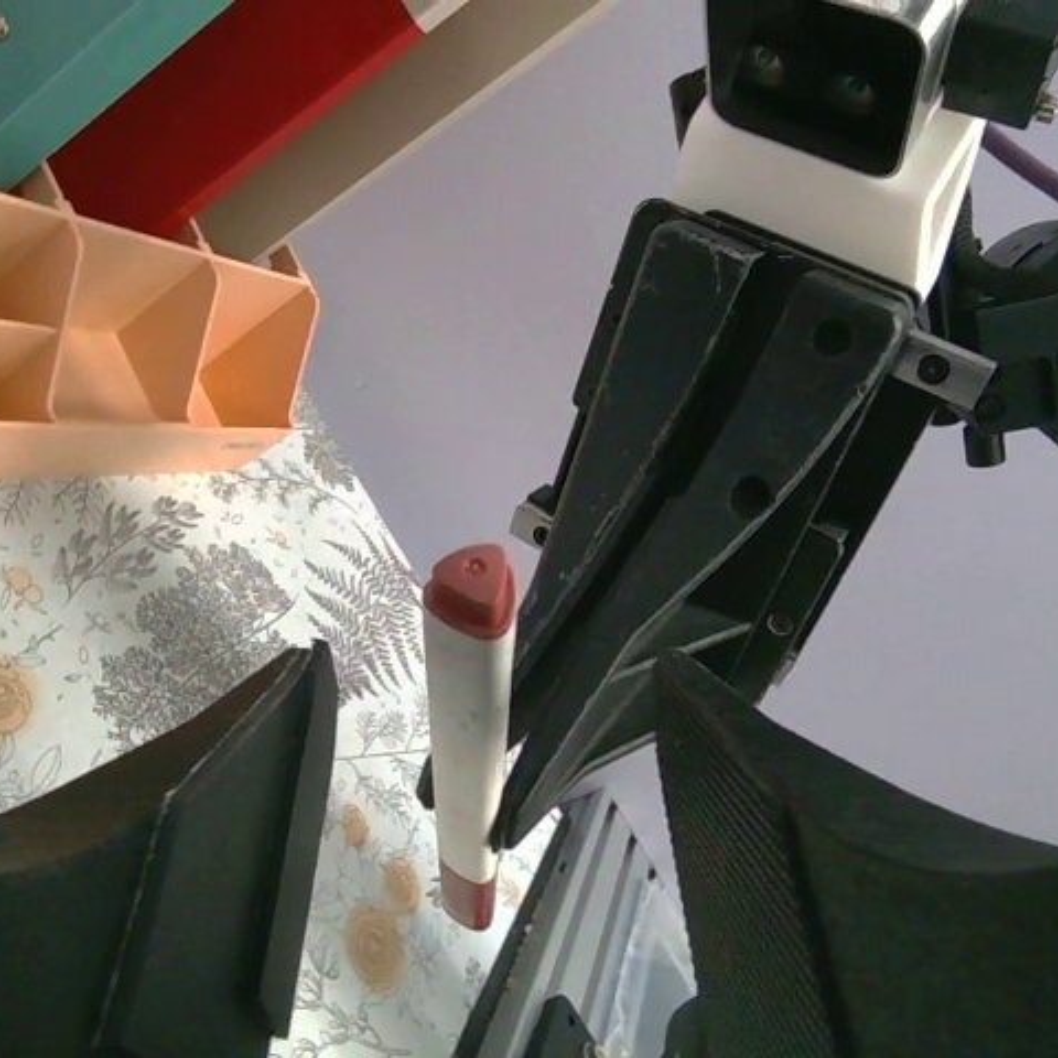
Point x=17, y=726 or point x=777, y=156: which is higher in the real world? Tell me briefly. It's point x=777, y=156.
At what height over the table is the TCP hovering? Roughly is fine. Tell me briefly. The tips are 22 cm up.
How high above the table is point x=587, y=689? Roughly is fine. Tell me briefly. Its height is 22 cm.
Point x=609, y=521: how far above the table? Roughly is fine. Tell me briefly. It's 24 cm up.
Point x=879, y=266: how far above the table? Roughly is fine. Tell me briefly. It's 30 cm up.
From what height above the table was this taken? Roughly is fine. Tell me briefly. It's 29 cm up.
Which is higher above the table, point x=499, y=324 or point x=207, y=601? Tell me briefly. Point x=499, y=324 is higher.
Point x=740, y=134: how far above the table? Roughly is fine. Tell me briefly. Its height is 29 cm.
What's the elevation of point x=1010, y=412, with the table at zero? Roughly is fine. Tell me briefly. It's 32 cm up.
